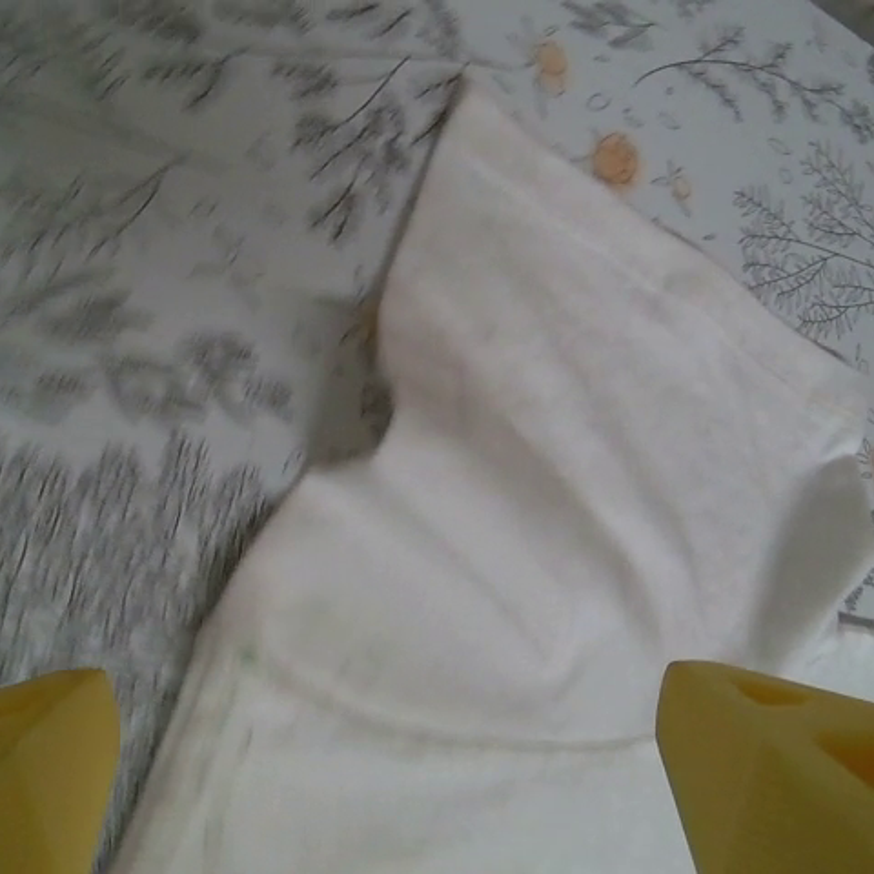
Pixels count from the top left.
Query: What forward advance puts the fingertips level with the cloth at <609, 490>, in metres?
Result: Around 0.126 metres forward.
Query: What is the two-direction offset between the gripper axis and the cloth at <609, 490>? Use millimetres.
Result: It's 72 millimetres right and 41 millimetres down in the gripper's frame.
